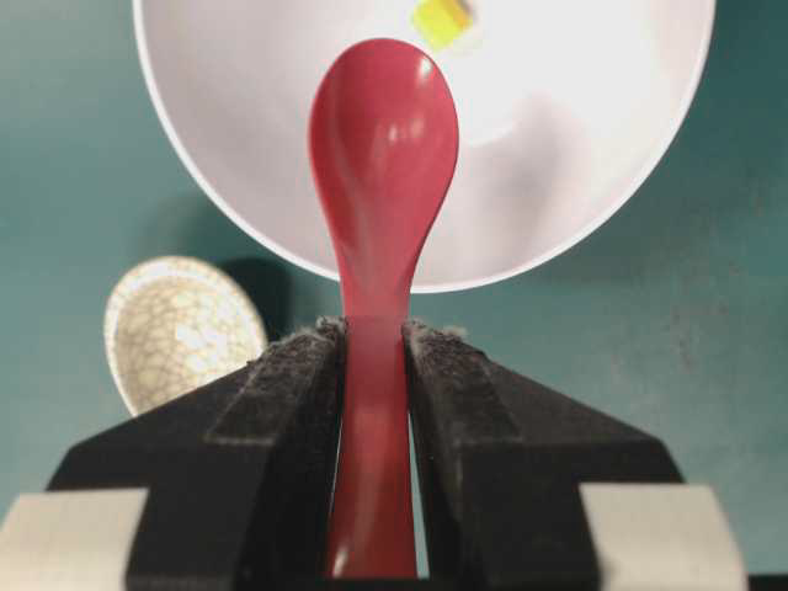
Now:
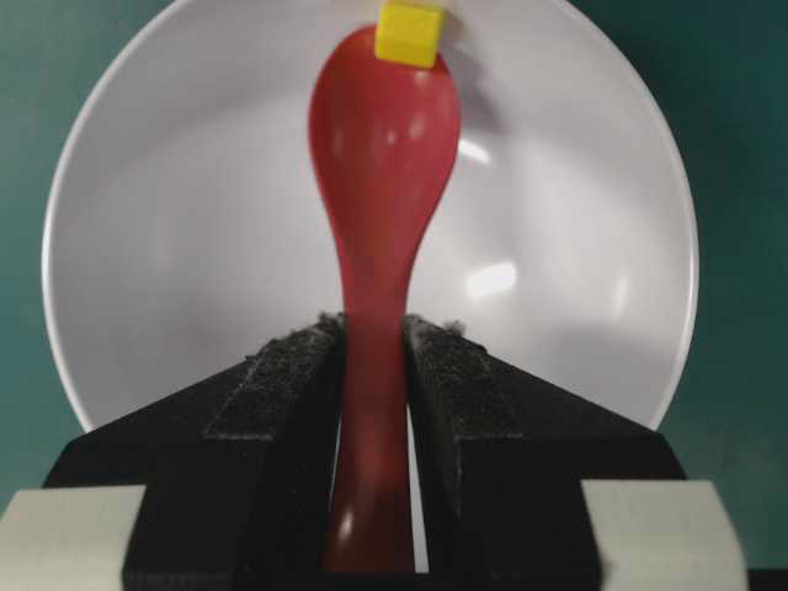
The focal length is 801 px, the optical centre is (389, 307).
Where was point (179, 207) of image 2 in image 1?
out of view
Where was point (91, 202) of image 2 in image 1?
out of view
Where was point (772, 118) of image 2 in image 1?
out of view
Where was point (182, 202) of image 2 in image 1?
out of view
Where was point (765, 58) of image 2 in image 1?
out of view
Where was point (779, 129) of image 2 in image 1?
out of view
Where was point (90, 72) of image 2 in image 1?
out of view
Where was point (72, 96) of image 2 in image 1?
out of view
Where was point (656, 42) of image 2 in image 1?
out of view
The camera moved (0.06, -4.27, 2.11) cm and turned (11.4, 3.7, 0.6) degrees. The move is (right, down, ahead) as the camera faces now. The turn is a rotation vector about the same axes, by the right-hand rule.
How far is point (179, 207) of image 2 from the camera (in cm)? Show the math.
Match in image 1: out of view, so can't triangulate
Depth: about 21.3 cm
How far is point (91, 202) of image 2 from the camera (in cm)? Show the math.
Match in image 1: out of view, so can't triangulate
Depth: about 19.3 cm
